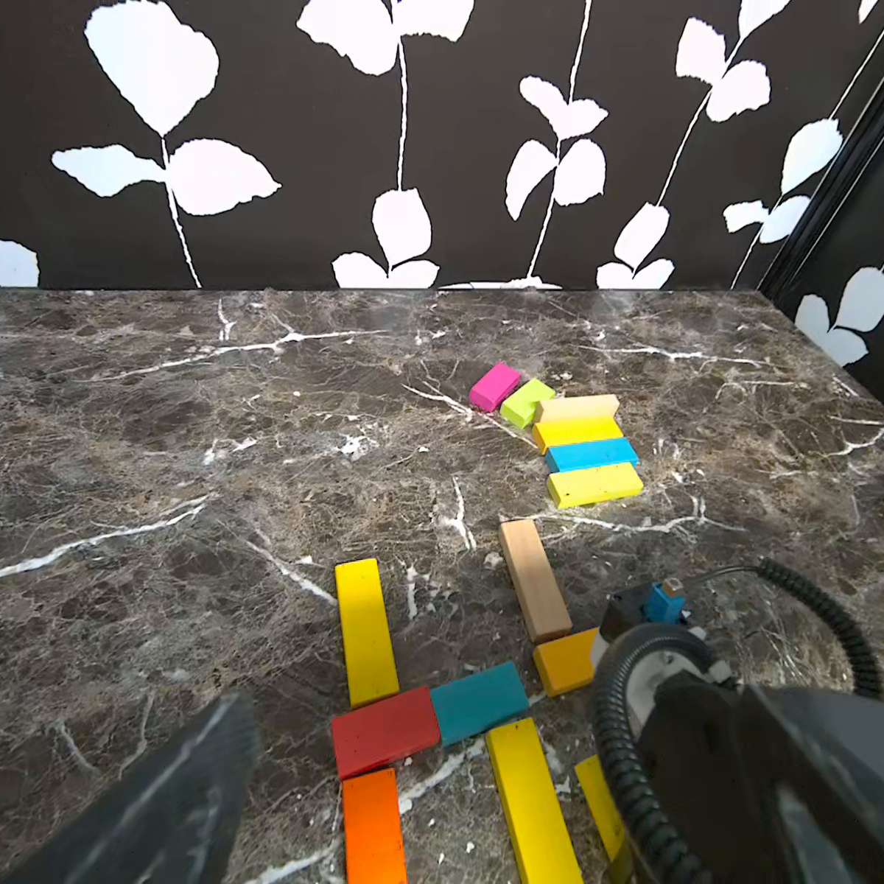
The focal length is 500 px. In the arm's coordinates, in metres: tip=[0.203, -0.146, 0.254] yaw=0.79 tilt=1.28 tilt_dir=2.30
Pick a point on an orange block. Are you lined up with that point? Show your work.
Orange block: pixel (376, 845)
Where the gripper would land, going straight down: (397, 883)
Error right in the image ≈ -0.013 m
Error up in the image ≈ 0.012 m
Image right, in the arm's axes = (cos(yaw), sin(yaw)) = (cos(0.79), sin(0.79)) = (0.704, 0.710)
Image up, in the arm's axes = (-sin(yaw), cos(yaw)) = (-0.710, 0.704)
Move = error right × image right + error up × image up = -0.013 × (0.704, 0.710) + 0.012 × (-0.710, 0.704) = (-0.018, -0.001) m
New position = tip + move = (0.203, -0.146) + (-0.018, -0.001) = (0.185, -0.147) m
Length of the move = √((-0.018)² + (-0.001)²) = 0.018 m
Lined up (within 0.02 m)? 0.018 < 0.02, so yes
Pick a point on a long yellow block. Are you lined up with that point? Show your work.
Long yellow block: pixel (513, 738)
Where the gripper would land, going straight down: (397, 883)
Error right in the image ≈ 0.061 m
Error up in the image ≈ 0.063 m
Image right, in the arm's axes = (cos(yaw), sin(yaw)) = (cos(0.79), sin(0.79)) = (0.704, 0.710)
Image up, in the arm's axes = (-sin(yaw), cos(yaw)) = (-0.710, 0.704)
Move = error right × image right + error up × image up = 0.061 × (0.704, 0.710) + 0.063 × (-0.710, 0.704) = (-0.002, 0.088) m
New position = tip + move = (0.203, -0.146) + (-0.002, 0.088) = (0.201, -0.058) m
Length of the move = √((-0.002)² + 0.088²) = 0.088 m
Lined up (within 0.02 m)? 0.088 ≥ 0.02, so no
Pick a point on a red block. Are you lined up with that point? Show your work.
Red block: pixel (390, 728)
Where the gripper would land, going straight down: (397, 883)
Error right in the image ≈ -0.013 m
Error up in the image ≈ 0.063 m
Image right, in the arm's axes = (cos(yaw), sin(yaw)) = (cos(0.79), sin(0.79)) = (0.704, 0.710)
Image up, in the arm's axes = (-sin(yaw), cos(yaw)) = (-0.710, 0.704)
Move = error right × image right + error up × image up = -0.013 × (0.704, 0.710) + 0.063 × (-0.710, 0.704) = (-0.054, 0.035) m
New position = tip + move = (0.203, -0.146) + (-0.054, 0.035) = (0.149, -0.111) m
Length of the move = √((-0.054)² + 0.035²) = 0.064 m
Lined up (within 0.02 m)? 0.064 ≥ 0.02, so no
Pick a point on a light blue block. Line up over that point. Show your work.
Light blue block: pixel (474, 704)
Where the gripper would land, going straight down: (397, 883)
Error right in the image ≈ 0.036 m
Error up in the image ≈ 0.079 m
Image right, in the arm's axes = (cos(yaw), sin(yaw)) = (cos(0.79), sin(0.79)) = (0.704, 0.710)
Image up, in the arm's axes = (-sin(yaw), cos(yaw)) = (-0.710, 0.704)
Move = error right × image right + error up × image up = 0.036 × (0.704, 0.710) + 0.079 × (-0.710, 0.704) = (-0.031, 0.081) m
New position = tip + move = (0.203, -0.146) + (-0.031, 0.081) = (0.172, -0.065) m
Length of the move = √((-0.031)² + 0.081²) = 0.087 m
Lined up before moving (within 0.02 m)? 0.087 ≥ 0.02, so no
